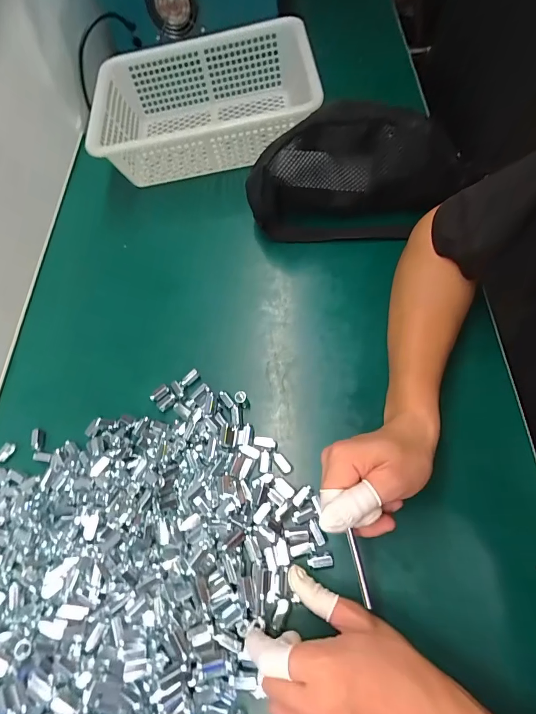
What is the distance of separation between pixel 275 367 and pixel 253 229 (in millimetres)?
193

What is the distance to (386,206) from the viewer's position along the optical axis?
442 millimetres

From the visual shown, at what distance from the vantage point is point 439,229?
335 millimetres

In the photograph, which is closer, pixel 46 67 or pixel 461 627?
pixel 461 627

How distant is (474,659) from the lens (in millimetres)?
272

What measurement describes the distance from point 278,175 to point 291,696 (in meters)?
0.459

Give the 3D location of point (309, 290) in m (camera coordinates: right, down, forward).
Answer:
(0.051, -0.081, 0.438)

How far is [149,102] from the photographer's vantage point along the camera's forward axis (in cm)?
59.8

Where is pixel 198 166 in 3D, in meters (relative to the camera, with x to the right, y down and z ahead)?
(-0.102, -0.281, 0.529)

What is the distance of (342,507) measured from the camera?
9.82 inches

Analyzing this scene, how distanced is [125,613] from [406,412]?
0.283 metres

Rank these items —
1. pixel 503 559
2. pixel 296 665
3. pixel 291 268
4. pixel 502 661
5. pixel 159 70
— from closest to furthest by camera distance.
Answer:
pixel 296 665 < pixel 502 661 < pixel 503 559 < pixel 291 268 < pixel 159 70

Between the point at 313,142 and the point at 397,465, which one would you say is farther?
the point at 313,142

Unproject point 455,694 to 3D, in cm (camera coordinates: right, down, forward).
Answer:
(12.2, 22.1, 23.4)

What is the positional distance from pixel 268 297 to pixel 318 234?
10.8cm

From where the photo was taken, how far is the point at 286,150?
39.1 centimetres

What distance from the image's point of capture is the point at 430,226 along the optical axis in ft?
1.134

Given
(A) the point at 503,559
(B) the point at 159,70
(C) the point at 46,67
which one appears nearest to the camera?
(A) the point at 503,559

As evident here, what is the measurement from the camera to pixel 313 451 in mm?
356

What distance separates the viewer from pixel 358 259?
0.442 m

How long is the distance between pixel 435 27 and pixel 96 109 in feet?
2.667

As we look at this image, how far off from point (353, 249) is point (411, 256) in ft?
0.356
